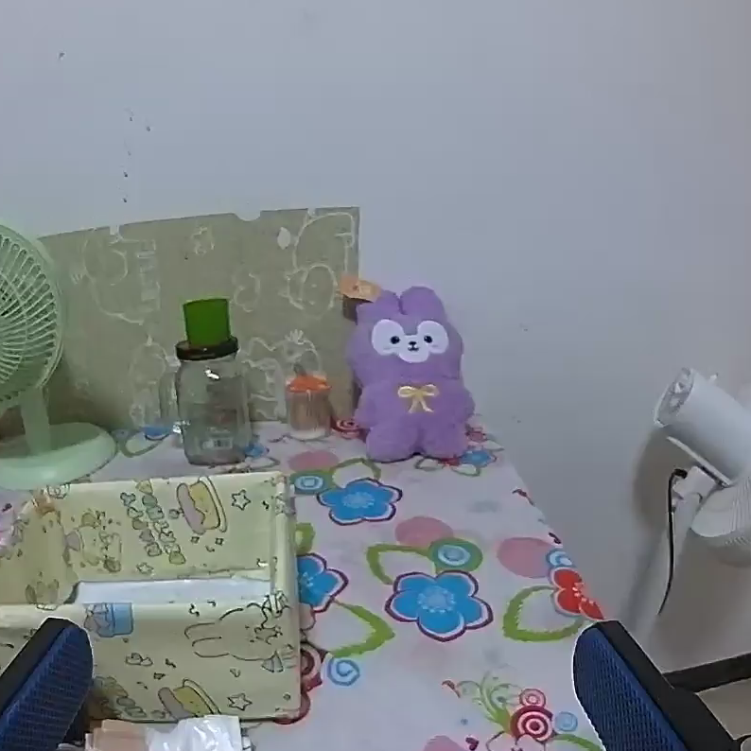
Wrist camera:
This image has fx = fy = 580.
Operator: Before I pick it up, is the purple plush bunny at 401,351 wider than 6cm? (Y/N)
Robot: Y
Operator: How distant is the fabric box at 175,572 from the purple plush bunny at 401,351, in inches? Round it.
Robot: about 14in
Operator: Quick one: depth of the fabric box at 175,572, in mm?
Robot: about 439mm
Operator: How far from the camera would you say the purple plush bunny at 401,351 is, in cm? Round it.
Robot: about 66cm
